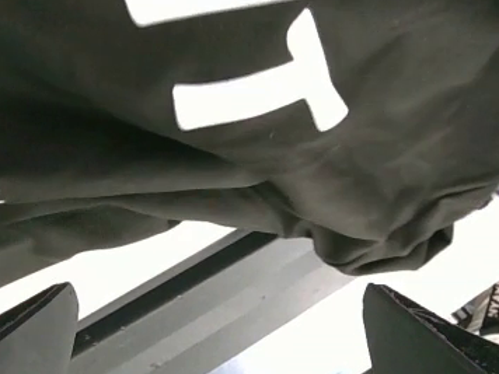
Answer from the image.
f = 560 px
Prompt: If the black cloth near (0,60) were slid straight up to the top edge of the photo, would it still be in the right half?
Response: no

Prompt: Turn this picture through a half turn: is the black cloth near (0,60) then on the left or right of it?
Response: right

